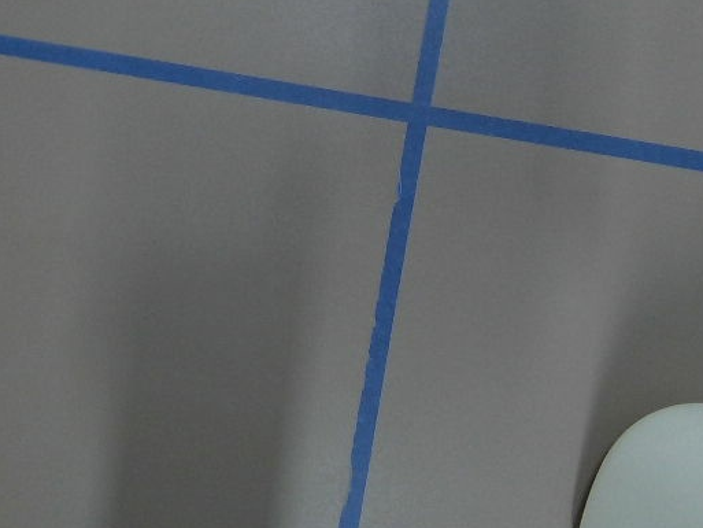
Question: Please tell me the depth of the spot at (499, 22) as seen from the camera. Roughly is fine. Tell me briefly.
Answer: Around 32 cm.

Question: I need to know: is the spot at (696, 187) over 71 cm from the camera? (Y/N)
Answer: N

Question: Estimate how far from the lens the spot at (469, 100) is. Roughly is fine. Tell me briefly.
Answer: Around 32 cm.

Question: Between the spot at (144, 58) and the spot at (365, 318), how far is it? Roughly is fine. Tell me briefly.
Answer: Somewhere around 17 cm.

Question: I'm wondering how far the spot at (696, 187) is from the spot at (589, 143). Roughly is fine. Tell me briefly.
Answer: Around 6 cm, point to point.

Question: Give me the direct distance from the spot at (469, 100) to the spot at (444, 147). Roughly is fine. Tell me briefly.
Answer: Approximately 3 cm.

